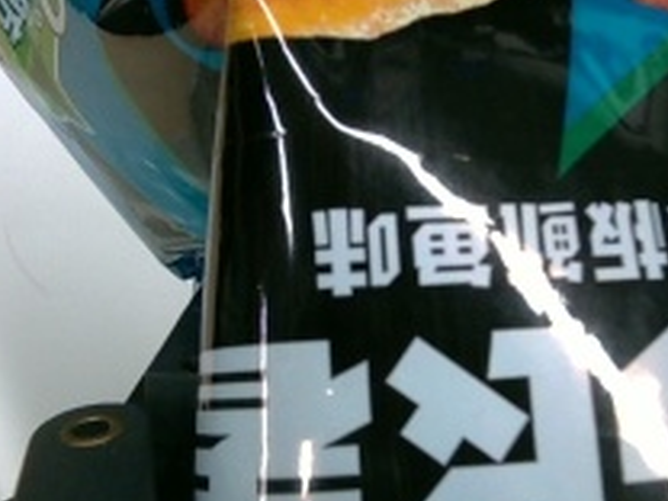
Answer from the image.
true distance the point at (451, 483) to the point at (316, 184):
3.0 centimetres
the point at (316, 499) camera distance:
6.2 centimetres
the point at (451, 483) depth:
6.1 centimetres
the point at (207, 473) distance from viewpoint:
6.5 centimetres
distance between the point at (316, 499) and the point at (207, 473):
1.1 centimetres
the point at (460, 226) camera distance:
6.4 centimetres
